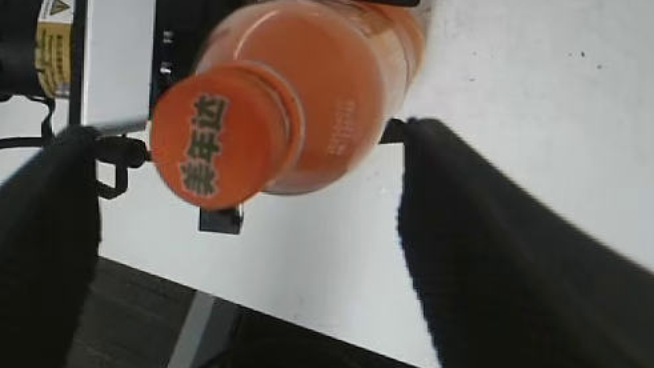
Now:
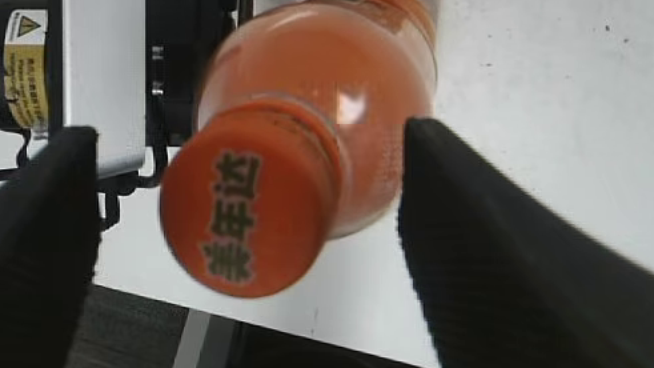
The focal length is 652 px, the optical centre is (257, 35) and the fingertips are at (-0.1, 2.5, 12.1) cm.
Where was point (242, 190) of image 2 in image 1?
[212, 123]
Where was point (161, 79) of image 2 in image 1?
[170, 60]
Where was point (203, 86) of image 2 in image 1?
[200, 59]
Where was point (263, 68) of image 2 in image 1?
[246, 42]
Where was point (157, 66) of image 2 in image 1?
[167, 48]
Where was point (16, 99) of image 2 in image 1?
[44, 69]
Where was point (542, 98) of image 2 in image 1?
[520, 113]
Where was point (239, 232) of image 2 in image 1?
[207, 156]
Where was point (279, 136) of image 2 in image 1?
[245, 88]
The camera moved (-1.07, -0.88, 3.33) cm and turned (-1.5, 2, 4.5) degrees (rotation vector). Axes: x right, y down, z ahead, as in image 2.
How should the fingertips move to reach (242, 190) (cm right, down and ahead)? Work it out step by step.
Match in image 1: (212, 123)
Lens distortion: small
Without the rotation = (212, 123) rotated by (1.5, -2, -4.5) degrees = (196, 110)
Parallax in y = 110 - 190 = -80 px
Pixels from centre = 110 - 35 = 75 px
Depth = (focal length * move down - pixels from centre * move ahead) / parallax = (652 * (-0.88) - 75 * 3.33) / (-80) = (-573.76 - 249.75) / (-80) = -823.51 / (-80) = 10.3 cm
Right of the camera = (x - centre x) * depth / focal length = (242 - 257) * 10.3 / 652 = -0.2 cm
Down from the camera = (y - centre y) * depth / focal length = (190 - 35) * 10.3 / 652 = 2.4 cm
Offset = (right, down, depth) - fingertips = (-0.2, 2.4, 10.3) - (-0.1, 2.5, 12.1) = (-0.1, -0.1, -1.8) cm
Would closing now pinch that exact spot? yes
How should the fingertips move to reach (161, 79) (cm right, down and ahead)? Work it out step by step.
Match in image 1: (170, 60)
Lens distortion: small
Without the rotation = (170, 60) rotated by (1.5, -2, -4.5) degrees = (148, 51)
Parallax in y = 51 - 79 = -28 px
Pixels from centre = 51 - 35 = 16 px
Depth = (focal length * move down - pixels from centre * move ahead) / parallax = (652 * (-0.88) - 16 * 3.33) / (-28) = (-573.76 - 53.28) / (-28) = -627.04 / (-28) = 22.4 cm
Right of the camera = (x - centre x) * depth / focal length = (161 - 257) * 22.4 / 652 = -3.3 cm
Down from the camera = (y - centre y) * depth / focal length = (79 - 35) * 22.4 / 652 = 1.5 cm
Offset = (right, down, depth) - fingertips = (-3.3, 1.5, 22.4) - (-0.1, 2.5, 12.1) = (-3.2, -1.0, 10.3) cm
Would closing now pinch that exact spot? no
